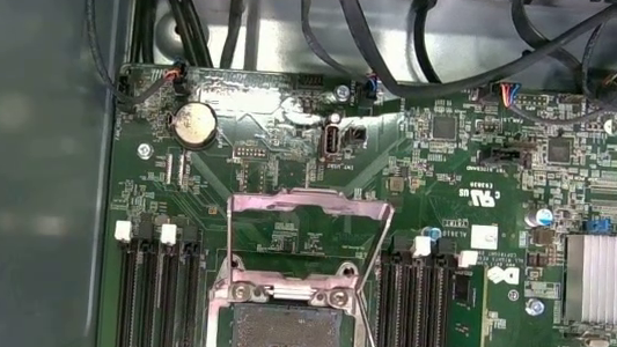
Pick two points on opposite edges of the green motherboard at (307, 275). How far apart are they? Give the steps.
Real size ≈ 22.6 cm
Opposite edges: (103, 264), (565, 291)
Apparent size = √((565 − 103)² + (291 − 264)²) = 463 px
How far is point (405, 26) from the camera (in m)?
0.242
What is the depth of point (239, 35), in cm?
24.3
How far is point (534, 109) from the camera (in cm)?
22.7
